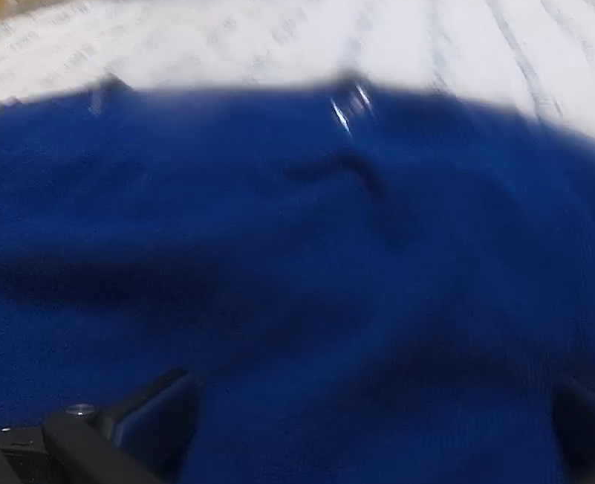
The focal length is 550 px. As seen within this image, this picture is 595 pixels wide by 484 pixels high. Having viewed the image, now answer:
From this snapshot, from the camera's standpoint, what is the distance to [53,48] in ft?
1.657

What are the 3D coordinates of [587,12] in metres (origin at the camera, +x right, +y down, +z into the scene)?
(0.303, -0.252, 0.500)

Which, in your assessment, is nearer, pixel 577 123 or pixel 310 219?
pixel 310 219

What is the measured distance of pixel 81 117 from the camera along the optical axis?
0.326m

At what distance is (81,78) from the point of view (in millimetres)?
417

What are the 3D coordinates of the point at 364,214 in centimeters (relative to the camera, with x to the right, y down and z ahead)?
(2.2, -0.9, 18.1)

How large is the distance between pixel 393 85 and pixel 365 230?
0.648 feet

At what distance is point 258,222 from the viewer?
0.186m

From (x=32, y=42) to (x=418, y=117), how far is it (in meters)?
0.464

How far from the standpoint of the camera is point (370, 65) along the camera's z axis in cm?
37.7

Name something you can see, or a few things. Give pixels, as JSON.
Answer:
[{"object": "sweater", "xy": [312, 282]}]

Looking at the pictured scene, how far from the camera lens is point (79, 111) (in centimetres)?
33.4

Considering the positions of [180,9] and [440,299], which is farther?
[180,9]

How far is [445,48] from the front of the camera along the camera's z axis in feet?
1.332

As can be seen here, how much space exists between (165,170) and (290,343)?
0.120m

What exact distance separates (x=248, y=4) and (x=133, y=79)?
22.8 centimetres

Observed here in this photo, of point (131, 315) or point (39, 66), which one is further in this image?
point (39, 66)

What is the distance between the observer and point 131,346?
0.161 meters
